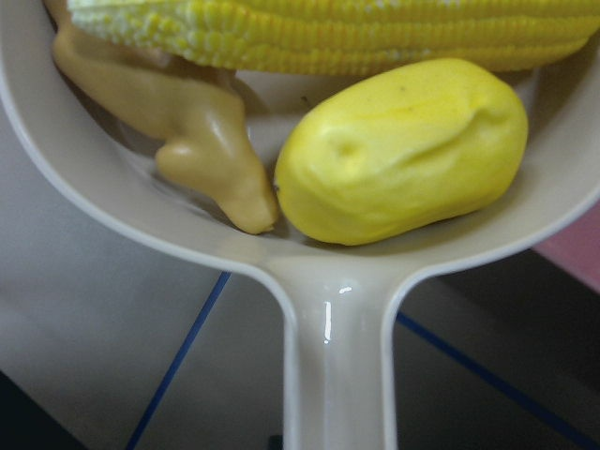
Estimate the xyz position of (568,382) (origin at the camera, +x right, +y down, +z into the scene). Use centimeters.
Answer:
(23.6, 13.6, 38.2)

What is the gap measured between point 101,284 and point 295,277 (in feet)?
1.57

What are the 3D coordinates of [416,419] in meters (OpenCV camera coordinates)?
(0.115, 0.190, 0.431)

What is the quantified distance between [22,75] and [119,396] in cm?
50.8

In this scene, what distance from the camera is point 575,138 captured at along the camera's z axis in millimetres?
151

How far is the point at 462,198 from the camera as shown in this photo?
0.14m

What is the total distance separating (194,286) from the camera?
49.8cm

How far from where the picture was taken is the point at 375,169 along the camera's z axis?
0.13 meters

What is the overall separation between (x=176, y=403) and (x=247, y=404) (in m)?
0.10

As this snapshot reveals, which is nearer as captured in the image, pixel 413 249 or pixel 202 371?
pixel 413 249

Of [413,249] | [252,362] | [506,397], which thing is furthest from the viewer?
[252,362]

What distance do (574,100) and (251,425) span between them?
0.46 metres

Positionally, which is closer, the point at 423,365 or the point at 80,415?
the point at 423,365

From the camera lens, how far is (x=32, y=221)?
568mm

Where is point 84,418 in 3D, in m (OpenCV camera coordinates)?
(-0.285, 0.253, 0.575)

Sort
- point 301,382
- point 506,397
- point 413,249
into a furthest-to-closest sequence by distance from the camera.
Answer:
point 506,397 > point 413,249 > point 301,382

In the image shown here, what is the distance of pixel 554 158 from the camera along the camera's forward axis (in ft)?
0.50

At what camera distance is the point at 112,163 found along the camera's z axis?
0.523 ft

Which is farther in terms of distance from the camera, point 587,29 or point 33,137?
point 587,29

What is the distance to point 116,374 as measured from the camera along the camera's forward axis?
54.9 cm

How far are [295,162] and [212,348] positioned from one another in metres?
0.40

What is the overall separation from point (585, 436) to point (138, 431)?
1.603 feet

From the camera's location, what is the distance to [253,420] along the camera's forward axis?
493 mm
